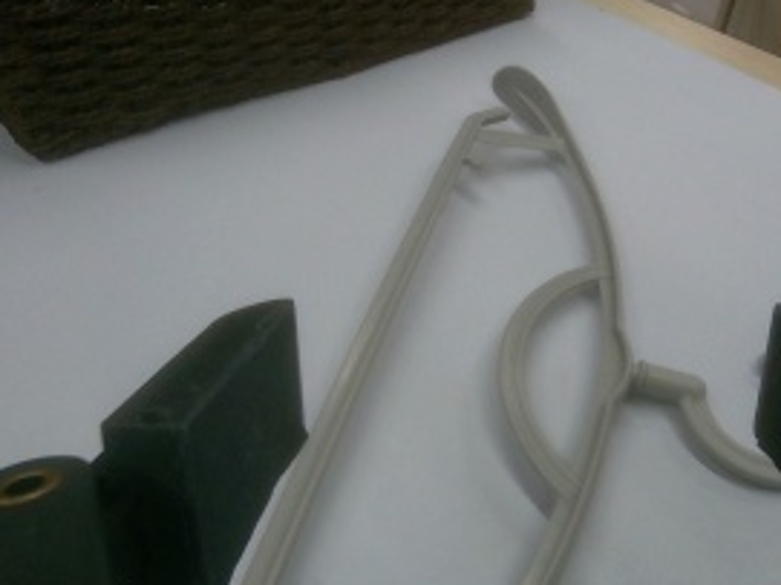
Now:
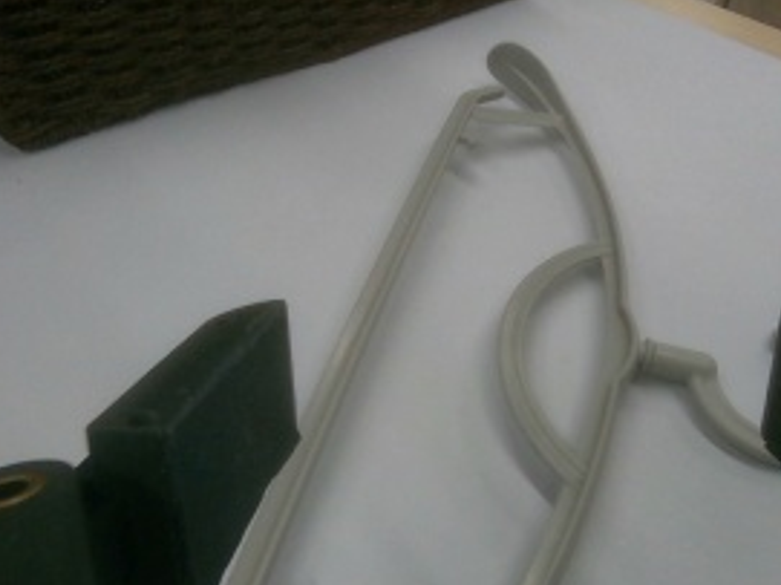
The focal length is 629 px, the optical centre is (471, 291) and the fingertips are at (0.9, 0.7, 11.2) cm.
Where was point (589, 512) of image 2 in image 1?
[583, 525]
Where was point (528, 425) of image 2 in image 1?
[526, 440]
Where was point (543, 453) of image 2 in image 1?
[539, 469]
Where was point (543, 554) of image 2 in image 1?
[538, 565]
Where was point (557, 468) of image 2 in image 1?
[553, 482]
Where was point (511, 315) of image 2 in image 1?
[511, 335]
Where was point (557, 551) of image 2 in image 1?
[551, 562]
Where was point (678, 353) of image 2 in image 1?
[670, 375]
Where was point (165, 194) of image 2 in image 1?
[178, 206]
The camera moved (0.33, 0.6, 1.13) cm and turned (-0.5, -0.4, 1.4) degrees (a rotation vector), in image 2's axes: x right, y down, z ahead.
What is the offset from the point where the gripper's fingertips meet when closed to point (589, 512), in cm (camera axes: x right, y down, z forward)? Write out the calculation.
Match in image 1: (583, 525)
Lens distortion: small
With the camera's turn undone = (583, 525) rotated by (0.5, 0.4, -1.4) degrees = (593, 516)
Parallax in x = 593 − 589 = 4 px, too small to triangulate
Depth by eye ≈ 19.9 cm
Right of the camera = (x − centre x) × depth ÷ focal length = (589 − 471) × 19.9 ÷ 629 = 3.7 cm
Down from the camera = (y − centre y) × depth ÷ focal length = (512 − 291) × 19.9 ÷ 629 = 7.0 cm
Offset = (right, down, depth) − fingertips = (3.7, 7.0, 19.9) − (0.9, 0.7, 11.2) = (2.8, 6.3, 8.7) cm
If I closed now, would that point be between the fingertips? no
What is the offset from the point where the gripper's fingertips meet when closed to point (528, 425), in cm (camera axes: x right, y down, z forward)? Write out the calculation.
Match in image 1: (526, 440)
Lens distortion: small
With the camera's turn undone = (526, 440) rotated by (0.5, 0.4, -1.4) degrees = (534, 433)
Parallax in y = 433 − 425 = 8 px, too small to triangulate
Depth by eye ≈ 20.9 cm
Right of the camera = (x − centre x) × depth ÷ focal length = (528 − 471) × 20.9 ÷ 629 = 1.9 cm
Down from the camera = (y − centre y) × depth ÷ focal length = (425 − 291) × 20.9 ÷ 629 = 4.5 cm
Offset = (right, down, depth) − fingertips = (1.9, 4.5, 20.9) − (0.9, 0.7, 11.2) = (1.0, 3.8, 9.7) cm
If I closed now, would that point be between the fingertips? no
